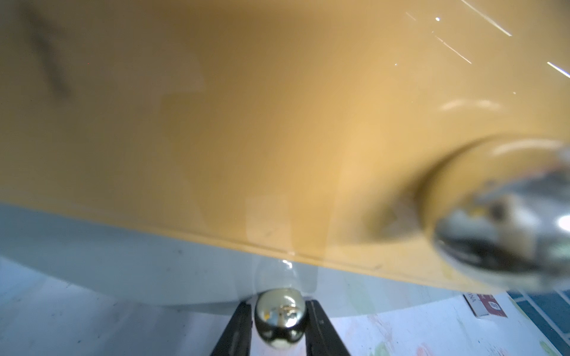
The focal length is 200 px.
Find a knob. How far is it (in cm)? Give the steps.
Position in the image: (280, 316)
Endpoints: (255, 321), (305, 316)
Apparent size = sqrt((305 - 255)**2 + (321 - 316)**2) = 50 px
Physical size ~ 2.1 cm
Distance from the camera = focal length * physical size / apparent size = 200 * 2.1 / 50 = 8.4 cm
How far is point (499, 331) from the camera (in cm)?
27.1
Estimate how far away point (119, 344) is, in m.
0.098
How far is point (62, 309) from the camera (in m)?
0.096
